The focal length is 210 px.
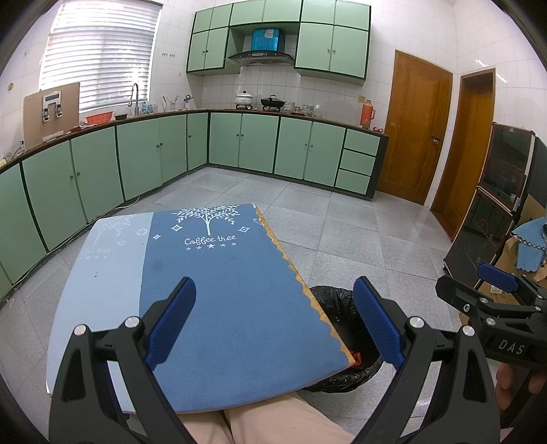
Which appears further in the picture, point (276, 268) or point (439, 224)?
point (439, 224)

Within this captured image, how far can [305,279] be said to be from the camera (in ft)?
3.742

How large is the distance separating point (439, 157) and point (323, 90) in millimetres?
1829

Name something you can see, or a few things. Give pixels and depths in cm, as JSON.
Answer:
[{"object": "small table", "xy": [113, 273], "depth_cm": 35.7}]

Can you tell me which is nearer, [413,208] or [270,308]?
[270,308]

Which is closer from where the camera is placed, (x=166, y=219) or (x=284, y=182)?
(x=166, y=219)

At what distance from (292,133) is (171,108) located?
1.663m

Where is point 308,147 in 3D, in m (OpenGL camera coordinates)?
(0.363, 0.851, -2.203)

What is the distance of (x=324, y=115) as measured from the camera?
2.433 metres

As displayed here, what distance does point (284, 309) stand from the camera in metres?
0.364

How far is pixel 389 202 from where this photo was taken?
2341 millimetres

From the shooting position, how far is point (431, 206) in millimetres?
2360

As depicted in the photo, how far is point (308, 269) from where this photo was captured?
3.964 ft

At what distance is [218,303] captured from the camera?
35.7 centimetres

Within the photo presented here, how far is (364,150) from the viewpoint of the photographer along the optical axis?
2010 mm

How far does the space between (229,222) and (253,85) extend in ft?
8.947

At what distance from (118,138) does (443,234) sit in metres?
3.346

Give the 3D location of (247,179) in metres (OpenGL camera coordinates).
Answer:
(-0.332, 0.528, -2.412)
